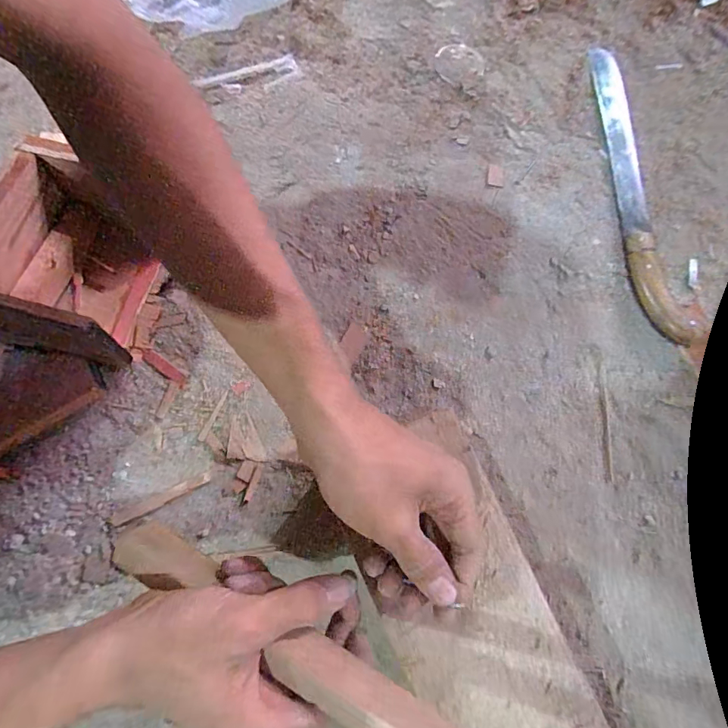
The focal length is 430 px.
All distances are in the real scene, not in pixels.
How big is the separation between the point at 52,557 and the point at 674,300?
0.614 meters

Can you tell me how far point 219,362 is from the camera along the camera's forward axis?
395 millimetres

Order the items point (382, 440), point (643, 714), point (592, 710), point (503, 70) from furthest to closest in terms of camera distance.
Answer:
point (503, 70) > point (643, 714) > point (592, 710) > point (382, 440)

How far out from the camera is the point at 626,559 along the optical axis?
1.190 feet

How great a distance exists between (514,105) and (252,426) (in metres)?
0.426

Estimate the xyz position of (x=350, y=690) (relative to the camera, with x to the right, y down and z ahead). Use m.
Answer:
(-0.007, 0.162, 0.214)

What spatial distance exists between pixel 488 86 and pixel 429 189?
5.82 inches

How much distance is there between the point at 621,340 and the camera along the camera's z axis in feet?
1.326

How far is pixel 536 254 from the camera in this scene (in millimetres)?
413

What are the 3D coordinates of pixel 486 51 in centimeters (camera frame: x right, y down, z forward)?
(13.4, -34.3, 47.1)

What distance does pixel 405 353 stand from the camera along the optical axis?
0.396 meters

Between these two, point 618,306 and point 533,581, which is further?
point 618,306

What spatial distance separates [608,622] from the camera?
35.2 cm

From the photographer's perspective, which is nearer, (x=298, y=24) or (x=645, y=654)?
(x=645, y=654)

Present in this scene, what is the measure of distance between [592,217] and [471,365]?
7.90 inches

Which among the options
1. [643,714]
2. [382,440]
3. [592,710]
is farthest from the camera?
[643,714]

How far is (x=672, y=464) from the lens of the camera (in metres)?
0.385

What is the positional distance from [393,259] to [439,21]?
0.295 metres

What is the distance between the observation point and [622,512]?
1.217 feet

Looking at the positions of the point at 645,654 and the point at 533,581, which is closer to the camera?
the point at 533,581

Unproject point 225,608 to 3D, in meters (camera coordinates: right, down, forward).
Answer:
(-0.068, 0.120, 0.212)

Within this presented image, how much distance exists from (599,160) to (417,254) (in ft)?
0.736

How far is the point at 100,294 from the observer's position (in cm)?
39.0
